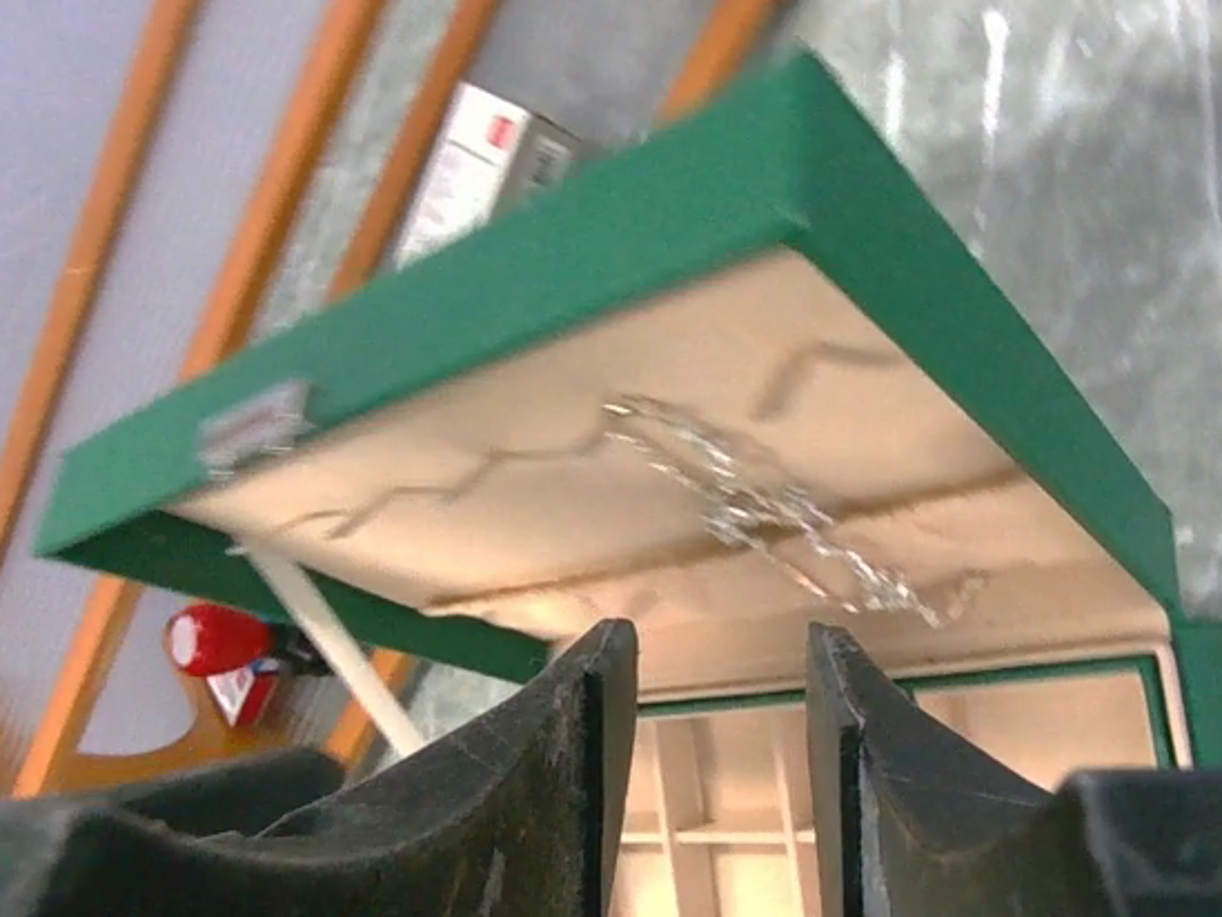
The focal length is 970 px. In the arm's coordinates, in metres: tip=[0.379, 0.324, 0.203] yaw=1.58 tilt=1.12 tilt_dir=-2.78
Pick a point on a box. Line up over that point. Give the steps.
Box: at (751, 435)
Where the gripper would land: (1033, 655)
Offset right in the image ≈ -0.024 m
Offset up in the image ≈ 0.045 m
Image right, in the arm's axes = (cos(yaw), sin(yaw)) = (cos(1.58), sin(1.58)) = (-0.009, 1.000)
Image up, in the arm's axes = (-sin(yaw), cos(yaw)) = (-1.000, -0.009)
Move = offset right × image right + offset up × image up = -0.024 × (-0.009, 1.000) + 0.045 × (-1.000, -0.009) = (-0.045, -0.024) m
Target = tip + move = (0.379, 0.324) + (-0.045, -0.024) = (0.334, 0.300) m
Distance to move = √((-0.045)² + (-0.024)²) = 0.051 m
Lined up before the move (within 0.02 m)? 0.051 ≥ 0.02, so no
